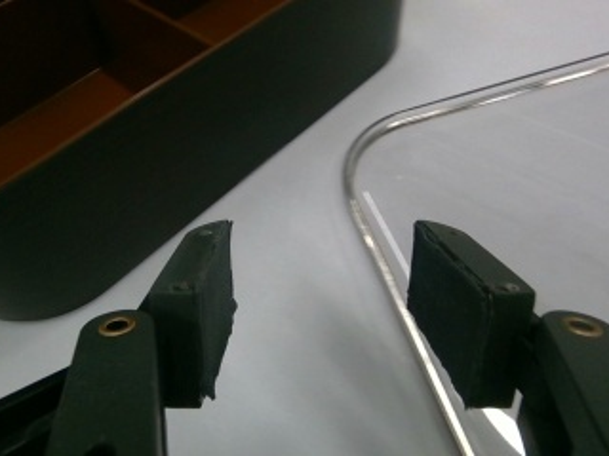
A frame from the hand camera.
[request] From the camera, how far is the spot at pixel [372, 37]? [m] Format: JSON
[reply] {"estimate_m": 0.196}
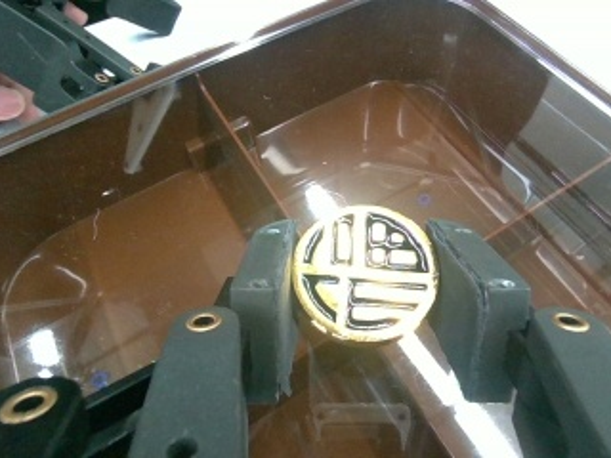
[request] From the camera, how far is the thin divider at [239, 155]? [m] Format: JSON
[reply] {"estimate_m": 0.175}
